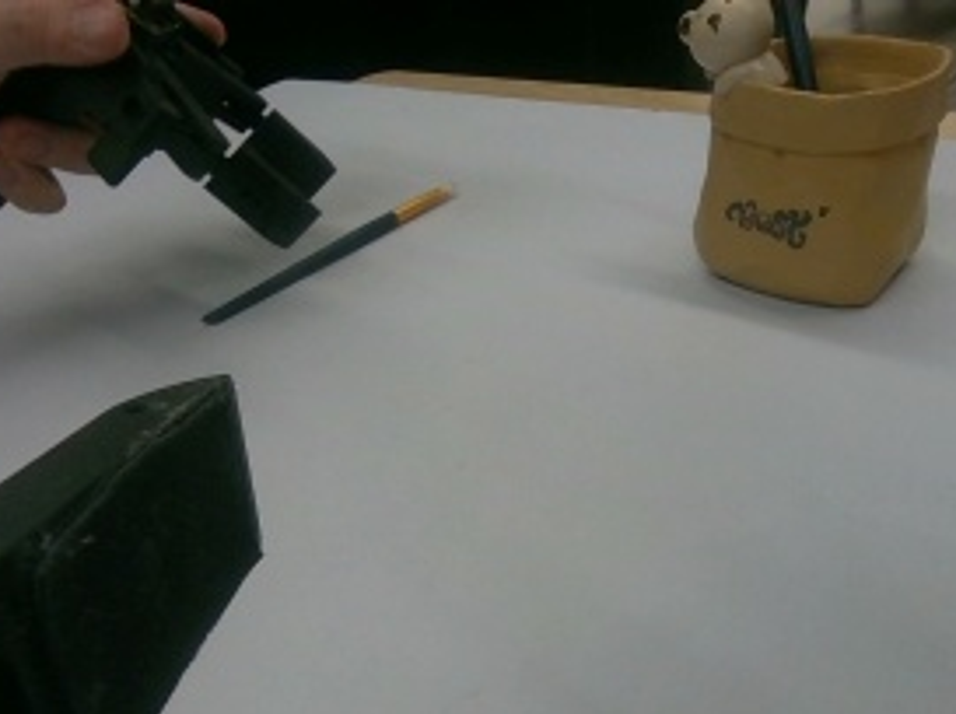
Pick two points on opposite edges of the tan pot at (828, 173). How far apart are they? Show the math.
Real size ≈ 7.5 cm
Edge pixels: (709, 149), (927, 181)
Apparent size = sqrt((927 - 709)^2 + (181 - 149)^2) = 220 px
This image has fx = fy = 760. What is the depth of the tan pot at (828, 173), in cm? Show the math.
Distance from the camera = focal length * real size / apparent size = 760 * 7.5 / 220 = 25.9 cm
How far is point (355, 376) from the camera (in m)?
0.29
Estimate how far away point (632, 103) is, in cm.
56.5
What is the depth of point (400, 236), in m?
0.39
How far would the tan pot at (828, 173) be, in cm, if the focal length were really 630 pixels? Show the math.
Distance from the camera = focal length * real size / apparent size = 630 * 7.5 / 220 = 21.5 cm
